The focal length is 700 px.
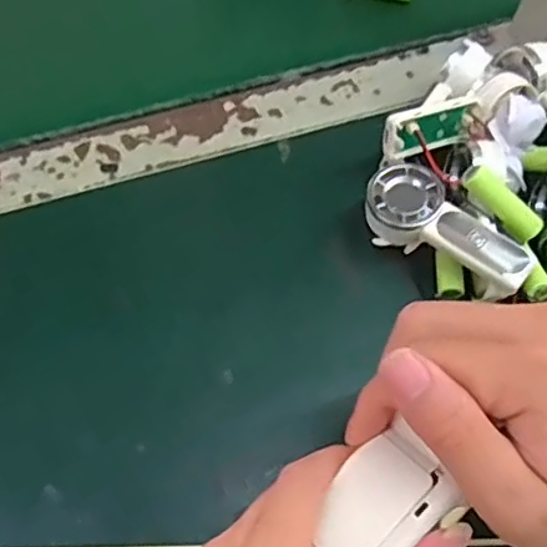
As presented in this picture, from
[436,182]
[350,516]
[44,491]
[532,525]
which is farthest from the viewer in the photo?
[436,182]

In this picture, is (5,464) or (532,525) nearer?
(532,525)

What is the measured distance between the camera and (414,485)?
10.03 inches

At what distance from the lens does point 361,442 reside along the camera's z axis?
0.262 meters

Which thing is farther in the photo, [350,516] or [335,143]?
[335,143]

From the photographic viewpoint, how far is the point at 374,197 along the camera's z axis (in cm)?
38.0

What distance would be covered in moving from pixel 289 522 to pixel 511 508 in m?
0.076

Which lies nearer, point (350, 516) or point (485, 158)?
point (350, 516)

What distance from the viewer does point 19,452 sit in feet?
1.124

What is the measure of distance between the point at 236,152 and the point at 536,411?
0.266 m

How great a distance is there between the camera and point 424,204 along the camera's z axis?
1.234ft

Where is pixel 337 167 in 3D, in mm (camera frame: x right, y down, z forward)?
(38, -61, 422)

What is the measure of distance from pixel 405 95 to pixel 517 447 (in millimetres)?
288

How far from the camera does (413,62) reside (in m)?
0.466

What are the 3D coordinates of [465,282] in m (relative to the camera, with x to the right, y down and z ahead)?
(0.104, 0.006, 0.383)

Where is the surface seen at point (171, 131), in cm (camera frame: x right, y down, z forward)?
(-6.3, -8.6, 43.9)

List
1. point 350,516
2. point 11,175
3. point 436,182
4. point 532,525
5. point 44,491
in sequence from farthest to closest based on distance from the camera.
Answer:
1. point 11,175
2. point 436,182
3. point 44,491
4. point 350,516
5. point 532,525

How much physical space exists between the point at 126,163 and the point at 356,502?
10.13 inches

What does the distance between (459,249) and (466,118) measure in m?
0.082

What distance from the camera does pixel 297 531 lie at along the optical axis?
9.57 inches

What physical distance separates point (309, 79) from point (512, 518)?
1.054 feet

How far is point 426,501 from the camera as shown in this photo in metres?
0.242

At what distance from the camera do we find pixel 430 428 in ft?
0.737
